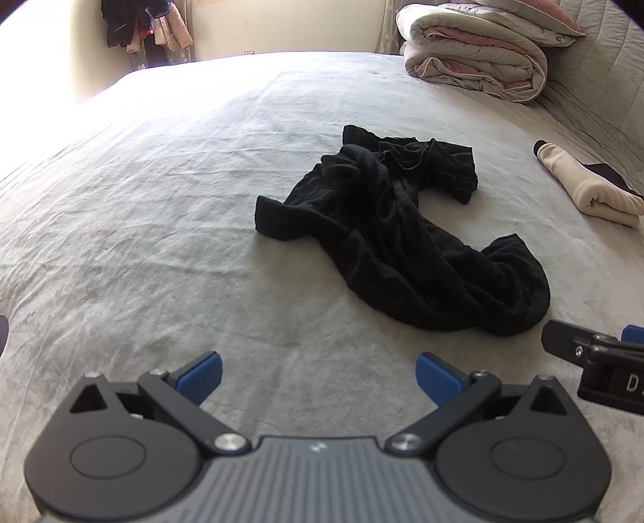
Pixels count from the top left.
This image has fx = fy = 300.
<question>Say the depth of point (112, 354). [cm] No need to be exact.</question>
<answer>20 centimetres</answer>
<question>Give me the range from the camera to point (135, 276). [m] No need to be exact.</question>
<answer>0.26 metres</answer>
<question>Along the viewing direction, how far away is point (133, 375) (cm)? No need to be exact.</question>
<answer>19 centimetres</answer>
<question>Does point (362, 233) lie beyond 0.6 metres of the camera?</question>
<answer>no</answer>
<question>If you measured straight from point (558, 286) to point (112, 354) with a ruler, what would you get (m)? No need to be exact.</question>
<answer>0.44 metres</answer>
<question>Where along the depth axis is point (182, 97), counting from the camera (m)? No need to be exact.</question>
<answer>0.66 metres</answer>
